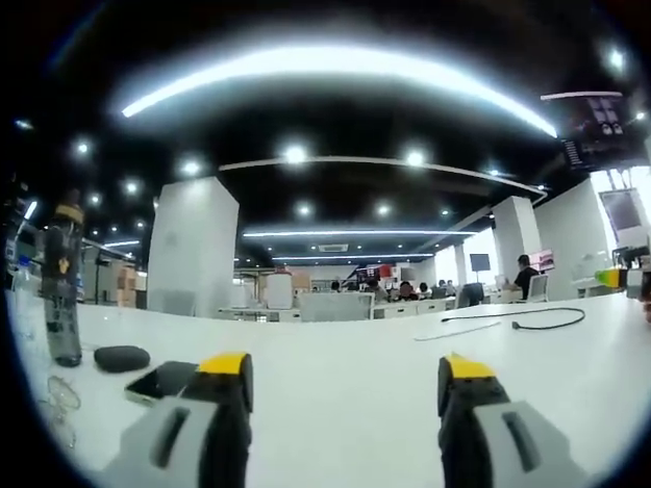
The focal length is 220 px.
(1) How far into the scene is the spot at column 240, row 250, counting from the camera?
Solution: That's 19.4 feet.
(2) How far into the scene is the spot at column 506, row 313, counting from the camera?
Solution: That's 1.9 feet.
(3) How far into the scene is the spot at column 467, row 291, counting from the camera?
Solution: That's 7.1 feet.
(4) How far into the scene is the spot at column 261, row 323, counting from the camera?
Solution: That's 3.4 feet.
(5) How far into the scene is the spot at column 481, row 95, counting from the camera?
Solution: That's 4.6 feet.
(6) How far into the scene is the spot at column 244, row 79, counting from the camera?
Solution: That's 5.8 feet.
